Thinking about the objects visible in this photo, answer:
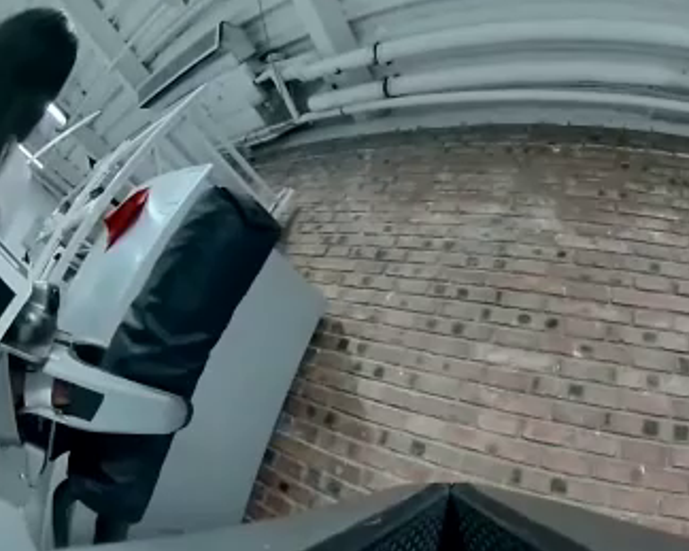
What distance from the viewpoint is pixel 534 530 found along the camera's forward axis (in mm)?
55

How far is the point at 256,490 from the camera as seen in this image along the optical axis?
3.026 ft

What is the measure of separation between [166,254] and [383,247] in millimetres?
1007

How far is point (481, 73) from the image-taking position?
114.0cm

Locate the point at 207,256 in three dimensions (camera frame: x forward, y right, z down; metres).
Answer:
(0.225, -0.092, -0.014)

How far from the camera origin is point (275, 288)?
0.910 m

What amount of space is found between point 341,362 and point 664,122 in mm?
1612

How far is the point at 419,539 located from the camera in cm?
7.5

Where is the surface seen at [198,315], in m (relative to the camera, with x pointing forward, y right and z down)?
(0.226, -0.100, 0.025)

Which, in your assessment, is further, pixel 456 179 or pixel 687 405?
pixel 456 179

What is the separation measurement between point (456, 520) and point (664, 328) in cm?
89.4

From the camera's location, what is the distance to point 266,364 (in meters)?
0.903

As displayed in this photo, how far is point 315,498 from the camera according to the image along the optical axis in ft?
2.643

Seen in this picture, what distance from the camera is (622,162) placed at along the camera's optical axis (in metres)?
0.886

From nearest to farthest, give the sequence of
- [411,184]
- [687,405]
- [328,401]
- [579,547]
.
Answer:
[579,547] → [687,405] → [328,401] → [411,184]

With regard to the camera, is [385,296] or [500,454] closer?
[500,454]

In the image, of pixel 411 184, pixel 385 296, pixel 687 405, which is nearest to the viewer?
pixel 687 405

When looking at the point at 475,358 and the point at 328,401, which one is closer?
the point at 475,358

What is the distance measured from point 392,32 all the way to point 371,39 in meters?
0.141

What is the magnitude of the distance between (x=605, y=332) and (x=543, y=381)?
0.217 m

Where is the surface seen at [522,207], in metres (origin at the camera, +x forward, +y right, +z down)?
(0.989, 0.586, -0.253)

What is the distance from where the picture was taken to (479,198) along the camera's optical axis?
3.620ft

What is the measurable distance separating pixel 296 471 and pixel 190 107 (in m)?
1.276
